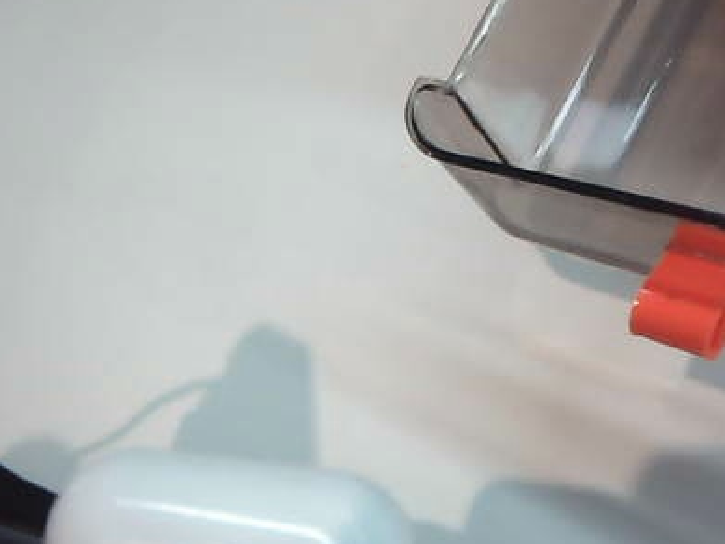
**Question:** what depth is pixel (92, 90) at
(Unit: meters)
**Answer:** Approximately 0.44m.

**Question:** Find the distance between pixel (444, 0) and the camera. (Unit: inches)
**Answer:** Approximately 13in.

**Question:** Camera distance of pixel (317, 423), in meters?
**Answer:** Approximately 0.27m.

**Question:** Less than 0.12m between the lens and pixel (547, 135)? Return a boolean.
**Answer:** False

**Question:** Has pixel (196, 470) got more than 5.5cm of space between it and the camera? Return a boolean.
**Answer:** True

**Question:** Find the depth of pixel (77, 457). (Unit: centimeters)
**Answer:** Approximately 32cm.

